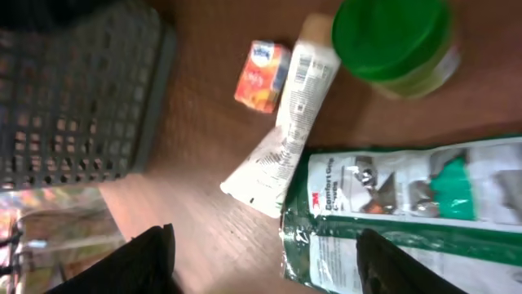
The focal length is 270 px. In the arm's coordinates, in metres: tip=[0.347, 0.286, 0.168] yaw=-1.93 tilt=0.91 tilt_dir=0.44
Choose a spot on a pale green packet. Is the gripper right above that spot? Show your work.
Pale green packet: at (462, 238)
Spot straight below the gripper: (394, 213)
Offset right in the image ≈ 0.043 m
Offset up in the image ≈ -0.014 m
Image right, in the arm's axes = (cos(yaw), sin(yaw)) = (cos(-1.93), sin(-1.93)) = (-0.352, -0.936)
Image up, in the arm's axes = (-sin(yaw), cos(yaw)) = (0.936, -0.352)
Move = offset right * image right + offset up * image up = 0.043 * (-0.352, -0.936) + (-0.014) * (0.936, -0.352) = (-0.028, -0.035) m
Goal = tip + move = (0.347, 0.286) + (-0.028, -0.035) = (0.319, 0.251) m
Distance to move = sqrt((-0.028)^2 + (-0.035)^2) = 0.045 m
Lined up (within 0.02 m)? 0.045 >= 0.02, so no
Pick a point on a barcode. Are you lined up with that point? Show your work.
Barcode: at (305, 60)
Spot straight below the gripper: (394, 213)
Offset right in the image ≈ -0.057 m
Offset up in the image ≈ 0.136 m
Image right, in the arm's axes = (cos(yaw), sin(yaw)) = (cos(-1.93), sin(-1.93)) = (-0.352, -0.936)
Image up, in the arm's axes = (-sin(yaw), cos(yaw)) = (0.936, -0.352)
Move = offset right * image right + offset up * image up = -0.057 * (-0.352, -0.936) + 0.136 * (0.936, -0.352) = (0.147, 0.005) m
Goal = tip + move = (0.347, 0.286) + (0.147, 0.005) = (0.494, 0.291) m
Distance to move = sqrt(0.147^2 + 0.005^2) = 0.147 m
Lined up (within 0.02 m)? 0.147 >= 0.02, so no
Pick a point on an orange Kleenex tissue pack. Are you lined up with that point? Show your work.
Orange Kleenex tissue pack: at (265, 69)
Spot straight below the gripper: (394, 213)
Offset right in the image ≈ -0.127 m
Offset up in the image ≈ 0.156 m
Image right, in the arm's axes = (cos(yaw), sin(yaw)) = (cos(-1.93), sin(-1.93)) = (-0.352, -0.936)
Image up, in the arm's axes = (-sin(yaw), cos(yaw)) = (0.936, -0.352)
Move = offset right * image right + offset up * image up = -0.127 * (-0.352, -0.936) + 0.156 * (0.936, -0.352) = (0.191, 0.064) m
Goal = tip + move = (0.347, 0.286) + (0.191, 0.064) = (0.538, 0.350) m
Distance to move = sqrt(0.191^2 + 0.064^2) = 0.201 m
Lined up (within 0.02 m)? 0.201 >= 0.02, so no
